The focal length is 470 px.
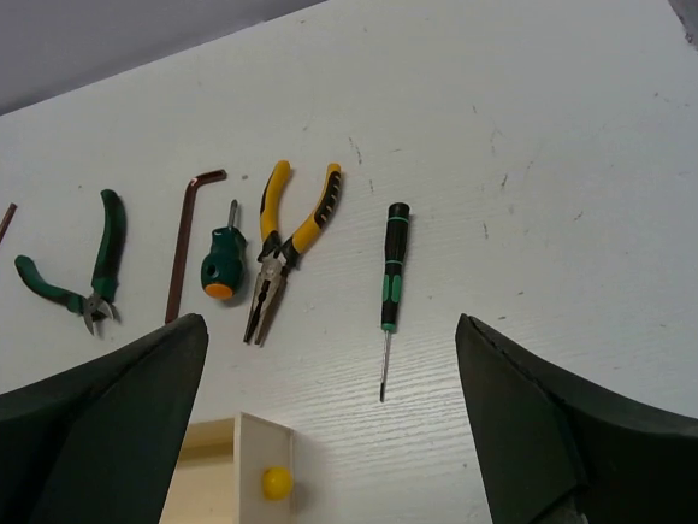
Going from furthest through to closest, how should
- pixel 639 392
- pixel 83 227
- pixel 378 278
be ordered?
pixel 83 227 → pixel 378 278 → pixel 639 392

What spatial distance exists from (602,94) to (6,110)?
725mm

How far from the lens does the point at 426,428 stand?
30.2 centimetres

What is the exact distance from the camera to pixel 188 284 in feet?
1.35

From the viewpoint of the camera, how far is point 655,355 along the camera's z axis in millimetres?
280

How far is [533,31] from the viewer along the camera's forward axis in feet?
1.38

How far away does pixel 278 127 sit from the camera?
46.4 centimetres

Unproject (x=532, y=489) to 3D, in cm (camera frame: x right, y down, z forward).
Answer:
(3.5, 4.4, 8.8)

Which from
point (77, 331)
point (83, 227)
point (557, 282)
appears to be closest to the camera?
point (557, 282)

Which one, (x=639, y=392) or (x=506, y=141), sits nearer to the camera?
(x=639, y=392)

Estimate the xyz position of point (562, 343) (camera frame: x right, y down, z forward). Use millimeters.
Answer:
(137, 52, 299)

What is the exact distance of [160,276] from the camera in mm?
426

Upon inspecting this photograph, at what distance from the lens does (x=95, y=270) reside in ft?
1.42

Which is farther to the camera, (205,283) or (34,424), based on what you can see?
(205,283)

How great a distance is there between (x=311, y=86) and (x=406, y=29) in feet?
0.36

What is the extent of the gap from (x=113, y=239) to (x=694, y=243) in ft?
1.55

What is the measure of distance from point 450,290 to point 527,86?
19.4cm

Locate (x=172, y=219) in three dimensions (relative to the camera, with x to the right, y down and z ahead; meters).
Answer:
(-0.169, -0.040, 0.453)

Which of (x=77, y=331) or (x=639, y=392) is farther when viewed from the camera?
(x=77, y=331)

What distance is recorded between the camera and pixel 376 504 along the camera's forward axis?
29.1 centimetres

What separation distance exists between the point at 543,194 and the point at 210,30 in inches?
17.64

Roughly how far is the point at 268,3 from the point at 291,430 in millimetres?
479

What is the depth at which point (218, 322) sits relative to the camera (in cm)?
38.6
